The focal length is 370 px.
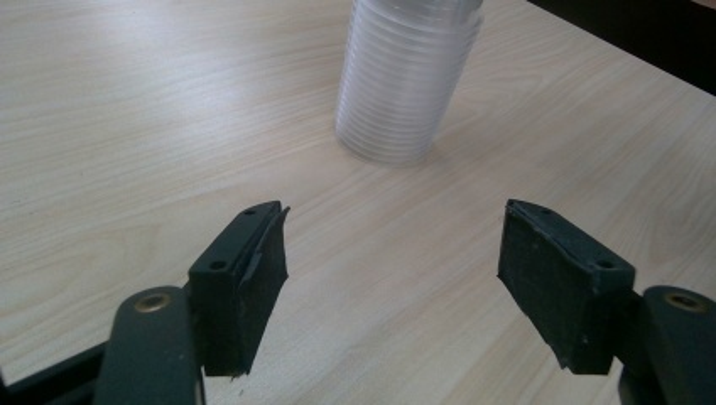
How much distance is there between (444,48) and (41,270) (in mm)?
215

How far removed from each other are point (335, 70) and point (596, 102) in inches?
10.32

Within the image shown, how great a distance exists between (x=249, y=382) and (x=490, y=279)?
0.430ft

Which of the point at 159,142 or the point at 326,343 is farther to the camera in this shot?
the point at 159,142

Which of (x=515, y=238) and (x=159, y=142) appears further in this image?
(x=159, y=142)

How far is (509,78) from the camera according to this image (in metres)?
0.359

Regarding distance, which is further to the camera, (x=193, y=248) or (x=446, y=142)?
(x=446, y=142)

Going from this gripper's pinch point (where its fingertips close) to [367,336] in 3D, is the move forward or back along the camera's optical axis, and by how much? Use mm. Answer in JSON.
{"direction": "forward", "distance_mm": 53}

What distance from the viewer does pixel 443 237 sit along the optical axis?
0.213 metres

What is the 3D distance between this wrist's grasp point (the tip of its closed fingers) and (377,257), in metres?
0.085

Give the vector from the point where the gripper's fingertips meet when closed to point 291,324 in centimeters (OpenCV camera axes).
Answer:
(-4.0, 4.7, 5.1)

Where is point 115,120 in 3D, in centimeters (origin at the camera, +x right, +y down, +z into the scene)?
(-15.1, -5.1, 22.6)

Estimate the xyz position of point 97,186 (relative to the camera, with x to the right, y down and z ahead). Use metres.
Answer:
(-0.138, -0.009, 0.193)

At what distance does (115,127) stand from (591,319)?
0.839 feet

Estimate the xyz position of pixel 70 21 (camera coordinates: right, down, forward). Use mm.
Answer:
(-227, -143, 287)

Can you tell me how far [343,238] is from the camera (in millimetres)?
200

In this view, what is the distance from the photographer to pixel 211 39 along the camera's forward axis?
30.6 cm

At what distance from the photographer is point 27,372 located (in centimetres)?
13.6

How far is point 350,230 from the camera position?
20.4 centimetres

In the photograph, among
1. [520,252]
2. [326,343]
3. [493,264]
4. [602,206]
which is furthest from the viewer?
[602,206]

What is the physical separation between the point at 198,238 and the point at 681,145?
41.2cm

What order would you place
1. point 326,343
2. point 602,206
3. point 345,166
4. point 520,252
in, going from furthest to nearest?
point 602,206, point 345,166, point 326,343, point 520,252

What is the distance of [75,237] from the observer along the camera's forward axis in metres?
0.173

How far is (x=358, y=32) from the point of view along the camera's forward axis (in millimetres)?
194

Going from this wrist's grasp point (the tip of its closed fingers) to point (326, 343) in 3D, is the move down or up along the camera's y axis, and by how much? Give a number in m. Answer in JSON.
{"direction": "down", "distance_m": 0.055}

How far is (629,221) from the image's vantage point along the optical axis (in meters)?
0.252
